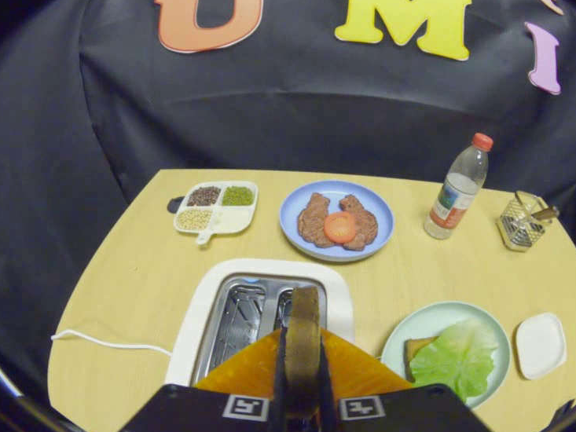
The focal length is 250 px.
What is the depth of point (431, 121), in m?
0.579
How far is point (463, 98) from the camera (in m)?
0.512
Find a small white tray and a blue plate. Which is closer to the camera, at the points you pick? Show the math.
Small white tray: pixel (230, 217), depth ≈ 44.4 cm
Blue plate: pixel (332, 188), depth ≈ 51.2 cm
Depths: 44.4 < 51.2
Closer: small white tray
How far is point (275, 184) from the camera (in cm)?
55.1
